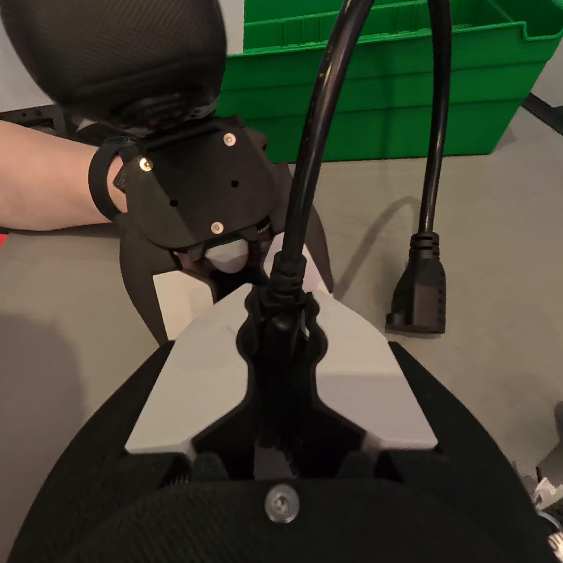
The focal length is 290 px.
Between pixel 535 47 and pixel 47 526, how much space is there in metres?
0.355

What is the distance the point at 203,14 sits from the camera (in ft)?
0.218

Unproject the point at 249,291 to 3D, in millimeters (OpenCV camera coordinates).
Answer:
(-13, 5, 121)

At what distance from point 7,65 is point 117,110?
10.150ft

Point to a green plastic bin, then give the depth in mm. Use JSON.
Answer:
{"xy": [390, 84], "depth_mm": 254}

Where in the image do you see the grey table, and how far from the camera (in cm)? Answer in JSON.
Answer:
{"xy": [503, 216], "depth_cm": 24.2}

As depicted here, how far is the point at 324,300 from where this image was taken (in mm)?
114

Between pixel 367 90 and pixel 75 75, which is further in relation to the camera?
pixel 367 90

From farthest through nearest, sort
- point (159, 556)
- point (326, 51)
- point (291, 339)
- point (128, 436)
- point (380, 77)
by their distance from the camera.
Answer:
point (380, 77)
point (291, 339)
point (326, 51)
point (128, 436)
point (159, 556)

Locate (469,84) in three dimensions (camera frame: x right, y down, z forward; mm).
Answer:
(154, -159, 247)

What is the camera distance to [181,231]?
14.2 centimetres

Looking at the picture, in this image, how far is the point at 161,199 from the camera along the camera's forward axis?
14.1cm

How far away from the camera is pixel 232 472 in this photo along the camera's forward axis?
0.151m

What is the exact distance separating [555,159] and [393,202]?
160 millimetres

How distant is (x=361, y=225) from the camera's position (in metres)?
0.257

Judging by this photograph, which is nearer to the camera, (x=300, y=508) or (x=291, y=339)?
(x=300, y=508)

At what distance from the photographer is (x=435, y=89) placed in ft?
0.531

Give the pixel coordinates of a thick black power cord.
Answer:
(339,49)

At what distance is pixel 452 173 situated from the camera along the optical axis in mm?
284

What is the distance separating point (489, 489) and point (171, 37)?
11.1cm
